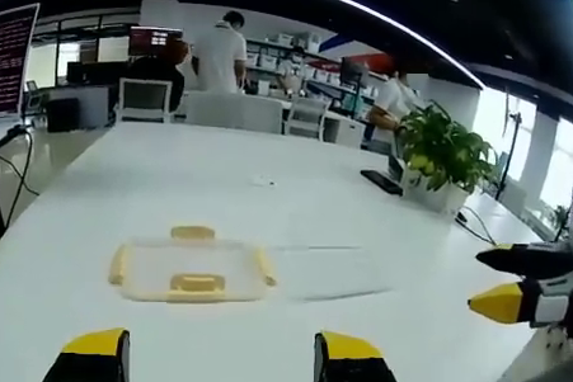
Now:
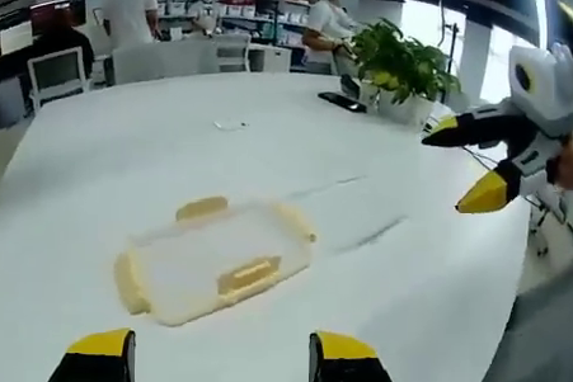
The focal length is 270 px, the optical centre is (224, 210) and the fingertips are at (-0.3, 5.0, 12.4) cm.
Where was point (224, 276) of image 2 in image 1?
[176, 276]
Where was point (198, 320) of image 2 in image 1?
[152, 303]
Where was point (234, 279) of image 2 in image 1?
[183, 281]
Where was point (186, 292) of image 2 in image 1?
[151, 283]
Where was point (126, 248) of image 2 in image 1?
[127, 243]
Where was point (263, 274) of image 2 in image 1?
[209, 287]
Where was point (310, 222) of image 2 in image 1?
[272, 268]
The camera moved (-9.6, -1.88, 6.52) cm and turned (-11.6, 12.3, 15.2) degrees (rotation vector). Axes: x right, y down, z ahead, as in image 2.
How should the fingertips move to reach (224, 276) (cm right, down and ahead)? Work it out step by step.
Same point in image 1: (176, 276)
Lens distortion: small
Without the rotation = (176, 276) rotated by (11.6, -12.3, -15.2) degrees = (129, 241)
Parallax in x = 129 - 224 = -95 px
Pixels from centre = 129 - 224 = -95 px
Depth = (focal length × move right - pixels from centre × move ahead) / parallax = (270 × (-9.6) - (-95) × 6.52) / (-95) = (-2592 - (-619.4)) / (-95) = -1972.6 / (-95) = 20.8 cm
Right of the camera = (x - centre x) × depth / focal length = (224 - 224) × 20.8 / 270 = 0.0 cm
Down from the camera = (y - centre y) × depth / focal length = (276 - 210) × 20.8 / 270 = 5.1 cm
Offset = (right, down, depth) - fingertips = (0.0, 5.1, 20.8) - (-0.3, 5.0, 12.4) = (0.3, 0.1, 8.4) cm
If I closed now, would that point be between the fingertips? no
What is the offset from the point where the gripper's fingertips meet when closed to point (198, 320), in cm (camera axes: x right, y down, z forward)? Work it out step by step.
Same point in image 1: (152, 303)
Lens distortion: small
Without the rotation = (152, 303) rotated by (11.6, -12.3, -15.2) degrees = (113, 273)
Parallax in x = 113 - 198 = -85 px
Pixels from centre = 113 - 224 = -111 px
Depth = (focal length × move right - pixels from centre × move ahead) / parallax = (270 × (-9.6) - (-111) × 6.52) / (-85) = (-2592 - (-723.72)) / (-85) = -1868.28 / (-85) = 22.0 cm
Right of the camera ≈ -2.2 cm
Down from the camera ≈ 9.6 cm
Offset = (right, down, depth) - fingertips = (-2.2, 9.6, 22.0) - (-0.3, 5.0, 12.4) = (-1.9, 4.6, 9.6) cm
If I closed now, would that point be between the fingertips? no
